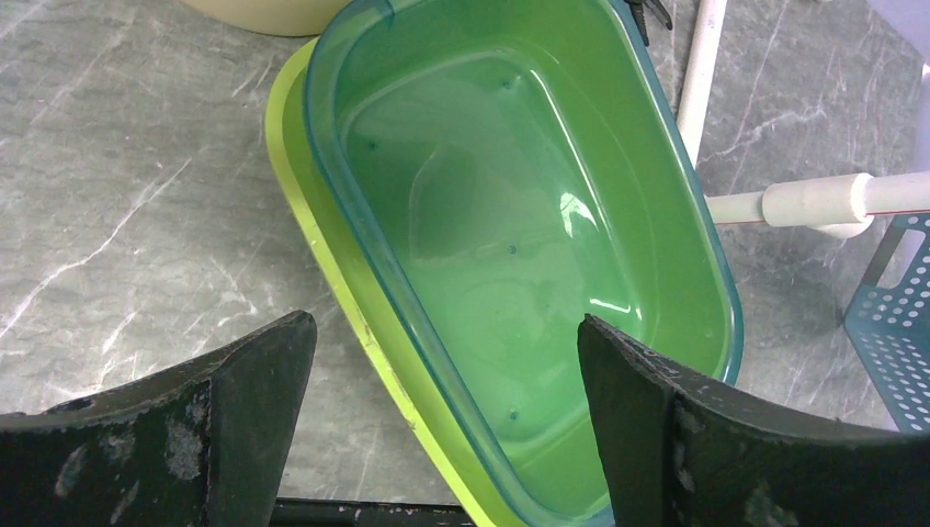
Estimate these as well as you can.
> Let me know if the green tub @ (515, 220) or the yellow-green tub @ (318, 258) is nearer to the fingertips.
the yellow-green tub
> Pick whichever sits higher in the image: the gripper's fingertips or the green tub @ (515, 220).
the green tub @ (515, 220)
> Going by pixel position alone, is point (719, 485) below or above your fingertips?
below
